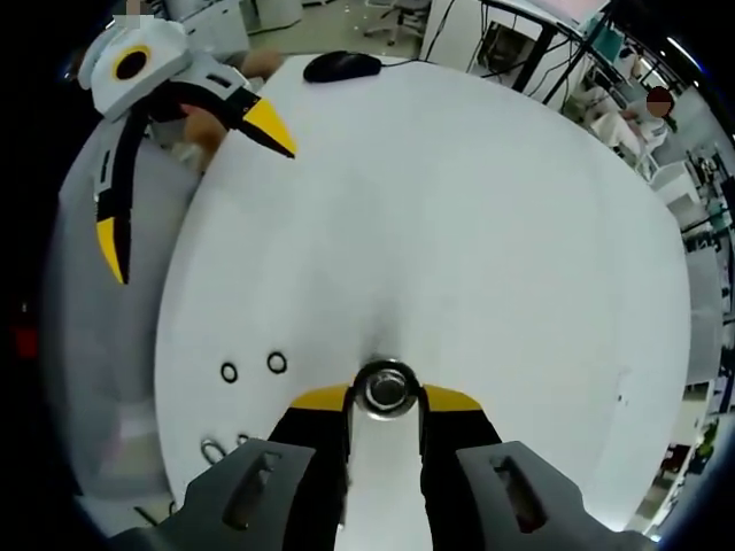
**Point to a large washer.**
(386, 389)

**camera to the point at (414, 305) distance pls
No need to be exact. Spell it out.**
One hundred ninety-four millimetres.

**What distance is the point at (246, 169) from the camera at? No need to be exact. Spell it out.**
Two hundred fourteen millimetres.

